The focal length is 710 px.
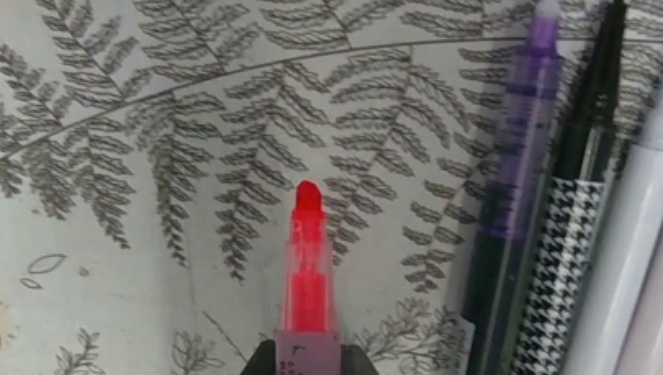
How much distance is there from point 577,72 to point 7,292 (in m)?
0.13

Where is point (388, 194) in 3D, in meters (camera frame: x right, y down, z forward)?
(0.011, 0.002, 0.143)

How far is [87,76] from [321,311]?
2.68 inches

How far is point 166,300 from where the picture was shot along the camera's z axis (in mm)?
151

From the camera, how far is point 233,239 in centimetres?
14.8

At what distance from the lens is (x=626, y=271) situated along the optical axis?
0.13 m

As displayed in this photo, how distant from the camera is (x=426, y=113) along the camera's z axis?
14.0 centimetres

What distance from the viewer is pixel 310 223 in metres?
0.14

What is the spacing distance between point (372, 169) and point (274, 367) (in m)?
0.04

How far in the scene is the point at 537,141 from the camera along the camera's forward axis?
5.15 inches

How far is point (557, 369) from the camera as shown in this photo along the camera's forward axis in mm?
139

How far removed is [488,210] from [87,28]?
0.09 meters

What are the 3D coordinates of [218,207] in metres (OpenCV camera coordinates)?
(-0.023, 0.004, 0.147)

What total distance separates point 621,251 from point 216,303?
82 millimetres

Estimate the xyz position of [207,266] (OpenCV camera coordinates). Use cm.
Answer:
(-2.6, 1.7, 14.9)

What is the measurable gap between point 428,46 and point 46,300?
0.319ft

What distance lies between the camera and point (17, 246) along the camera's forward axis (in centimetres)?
15.2

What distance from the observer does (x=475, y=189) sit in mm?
142
